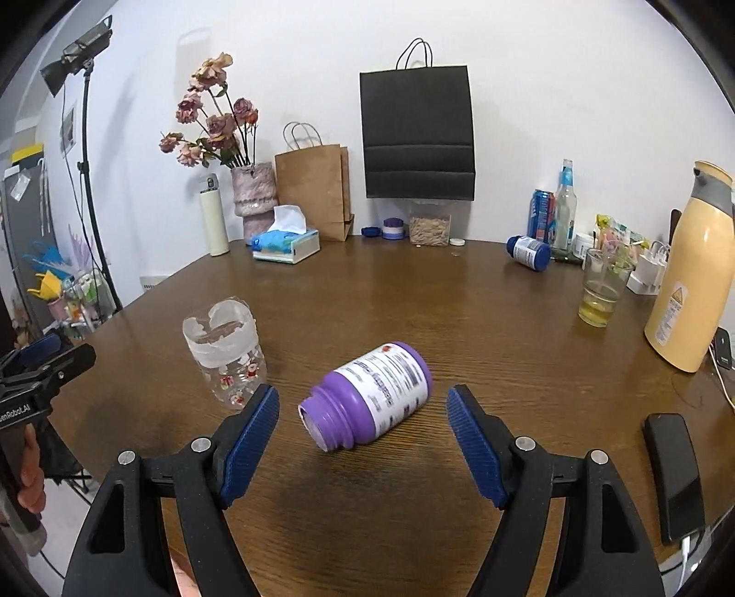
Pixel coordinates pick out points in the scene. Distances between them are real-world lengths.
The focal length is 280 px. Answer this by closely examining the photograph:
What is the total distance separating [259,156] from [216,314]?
28.22 inches

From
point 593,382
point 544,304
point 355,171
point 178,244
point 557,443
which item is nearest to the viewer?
point 557,443

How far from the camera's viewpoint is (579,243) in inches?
23.04

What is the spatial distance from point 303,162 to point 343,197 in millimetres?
152

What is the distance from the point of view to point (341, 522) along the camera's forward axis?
0.507 feet

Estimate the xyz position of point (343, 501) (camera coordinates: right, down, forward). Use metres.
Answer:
(-0.014, 0.136, 0.170)

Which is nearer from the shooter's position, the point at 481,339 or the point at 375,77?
the point at 481,339

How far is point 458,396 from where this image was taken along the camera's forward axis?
0.103 metres

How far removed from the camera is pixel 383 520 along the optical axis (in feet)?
0.508

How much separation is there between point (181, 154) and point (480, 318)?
0.802 m

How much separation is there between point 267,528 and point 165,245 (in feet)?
4.145

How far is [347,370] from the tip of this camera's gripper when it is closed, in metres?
0.078

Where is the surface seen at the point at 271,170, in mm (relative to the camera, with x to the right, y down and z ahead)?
(-262, -401, 700)

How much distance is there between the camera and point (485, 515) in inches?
5.78

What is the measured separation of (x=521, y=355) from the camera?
0.298 metres

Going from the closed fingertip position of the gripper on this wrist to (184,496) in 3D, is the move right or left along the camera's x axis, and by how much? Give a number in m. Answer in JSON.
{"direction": "left", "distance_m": 0.045}

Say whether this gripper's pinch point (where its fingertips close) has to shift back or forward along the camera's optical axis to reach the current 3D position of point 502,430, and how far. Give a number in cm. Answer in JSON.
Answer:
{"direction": "back", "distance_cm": 5.0}

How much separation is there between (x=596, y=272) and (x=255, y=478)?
19.36 inches

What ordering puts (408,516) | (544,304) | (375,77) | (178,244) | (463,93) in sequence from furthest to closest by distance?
1. (178,244)
2. (375,77)
3. (463,93)
4. (544,304)
5. (408,516)

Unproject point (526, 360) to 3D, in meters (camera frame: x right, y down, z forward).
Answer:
(0.192, 0.057, 0.289)

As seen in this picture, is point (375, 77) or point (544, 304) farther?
point (375, 77)

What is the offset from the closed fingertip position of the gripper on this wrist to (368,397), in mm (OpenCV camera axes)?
(2, 23, 60)

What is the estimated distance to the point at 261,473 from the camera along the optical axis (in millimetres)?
188

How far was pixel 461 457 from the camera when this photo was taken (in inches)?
7.69

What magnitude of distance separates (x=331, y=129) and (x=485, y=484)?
0.823 meters

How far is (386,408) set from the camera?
193 millimetres

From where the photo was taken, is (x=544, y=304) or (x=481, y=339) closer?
(x=481, y=339)
